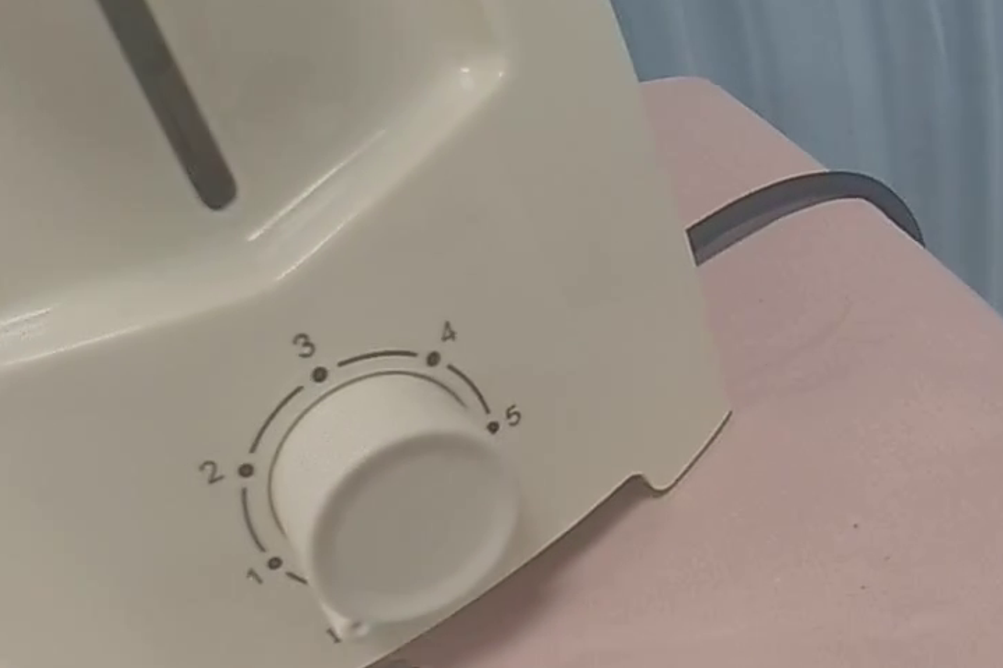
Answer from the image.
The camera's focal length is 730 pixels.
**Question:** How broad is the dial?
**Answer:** 2.7 cm

